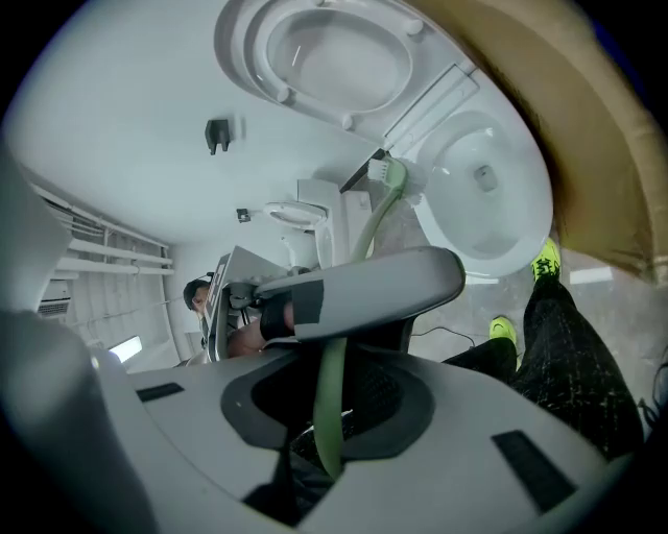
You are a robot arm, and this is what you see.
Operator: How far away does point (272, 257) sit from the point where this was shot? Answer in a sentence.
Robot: The depth is 245.6 cm.
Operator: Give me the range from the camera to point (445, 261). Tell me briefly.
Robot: 6.2 cm from the camera.
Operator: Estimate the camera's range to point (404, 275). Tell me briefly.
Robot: Roughly 6.4 cm.
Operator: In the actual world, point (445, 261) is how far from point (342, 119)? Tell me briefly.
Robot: Roughly 52.5 cm.
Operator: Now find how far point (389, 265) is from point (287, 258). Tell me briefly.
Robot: Approximately 257.0 cm.
